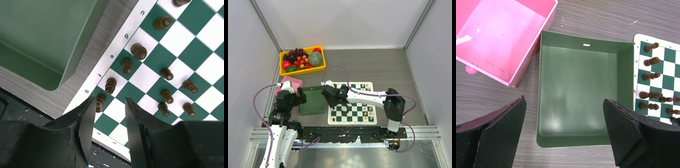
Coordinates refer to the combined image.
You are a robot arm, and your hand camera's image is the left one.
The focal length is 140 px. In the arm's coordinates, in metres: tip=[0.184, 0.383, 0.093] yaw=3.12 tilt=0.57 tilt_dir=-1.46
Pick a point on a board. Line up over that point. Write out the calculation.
Board: pixel (175, 38)
Going straight down, the gripper lands at: (113, 86)
Error right in the picture: about 0.086 m
Error up in the picture: about 0.067 m
Picture right, in the arm's axes = (cos(yaw), sin(yaw)) = (cos(3.12), sin(3.12)) = (-1.000, 0.022)
Picture up, in the arm's axes = (-sin(yaw), cos(yaw)) = (-0.022, -1.000)
Move = error right * picture right + error up * picture up = 0.086 * (-1.000, 0.022) + 0.067 * (-0.022, -1.000) = (-0.087, -0.065) m
Goal = tip + move = (0.184, 0.383) + (-0.087, -0.065) = (0.097, 0.318) m
Distance to move = sqrt((-0.087)^2 + (-0.065)^2) = 0.109 m
Lined up to begin with (within 0.02 m)? 0.109 >= 0.02, so no
